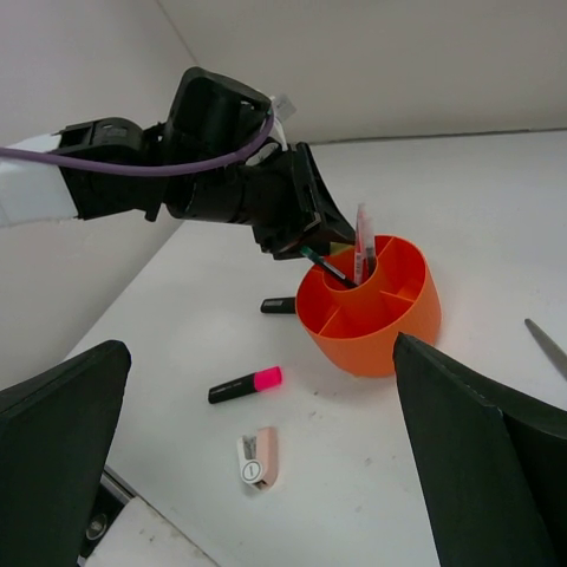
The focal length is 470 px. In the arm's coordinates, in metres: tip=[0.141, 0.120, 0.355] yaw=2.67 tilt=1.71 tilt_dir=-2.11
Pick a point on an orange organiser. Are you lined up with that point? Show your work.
Orange organiser: pixel (353, 325)
Going straight down, the gripper lands: below the picture
Error right in the picture ~ -0.034 m
Error up in the picture ~ 0.249 m
Picture right, in the arm's axes = (cos(yaw), sin(yaw)) = (cos(2.67), sin(2.67)) = (-0.891, 0.454)
Picture up, in the arm's axes = (-sin(yaw), cos(yaw)) = (-0.454, -0.891)
Move = error right * picture right + error up * picture up = -0.034 * (-0.891, 0.454) + 0.249 * (-0.454, -0.891) = (-0.083, -0.237) m
Goal = tip + move = (0.141, 0.120) + (-0.083, -0.237) = (0.058, -0.117) m
Distance to move = sqrt((-0.083)**2 + (-0.237)**2) = 0.251 m
Lined up (within 0.02 m)? 0.251 >= 0.02, so no
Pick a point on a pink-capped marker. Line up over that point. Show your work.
Pink-capped marker: pixel (262, 380)
Going straight down, the gripper lands: below the picture
Error right in the picture ~ -0.174 m
Error up in the picture ~ 0.262 m
Picture right, in the arm's axes = (cos(yaw), sin(yaw)) = (cos(2.67), sin(2.67)) = (-0.891, 0.454)
Picture up, in the arm's axes = (-sin(yaw), cos(yaw)) = (-0.454, -0.891)
Move = error right * picture right + error up * picture up = -0.174 * (-0.891, 0.454) + 0.262 * (-0.454, -0.891) = (0.036, -0.312) m
Goal = tip + move = (0.141, 0.120) + (0.036, -0.312) = (0.177, -0.192) m
Distance to move = sqrt(0.036**2 + (-0.312)**2) = 0.314 m
Already lined up (within 0.02 m)? 0.314 >= 0.02, so no
